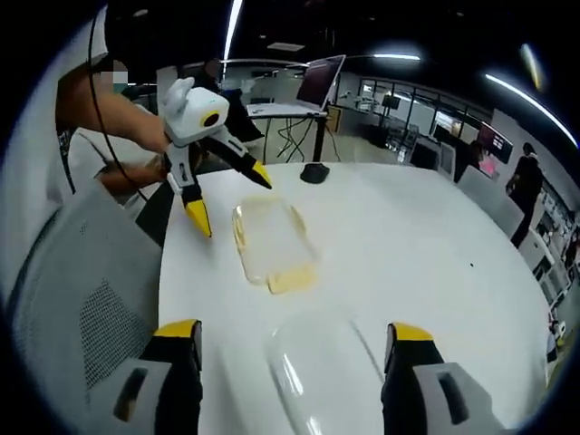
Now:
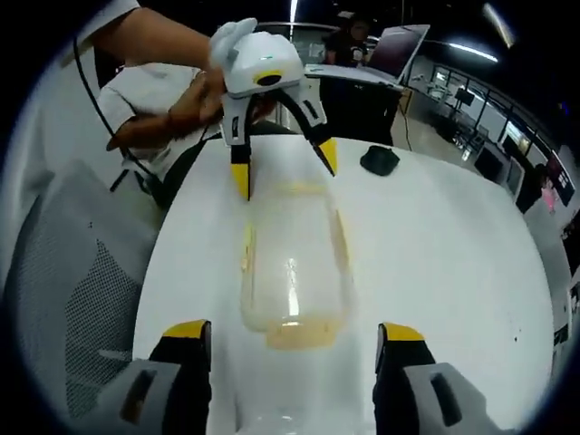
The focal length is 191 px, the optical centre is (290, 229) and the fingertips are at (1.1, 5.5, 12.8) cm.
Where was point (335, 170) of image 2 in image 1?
[272, 185]
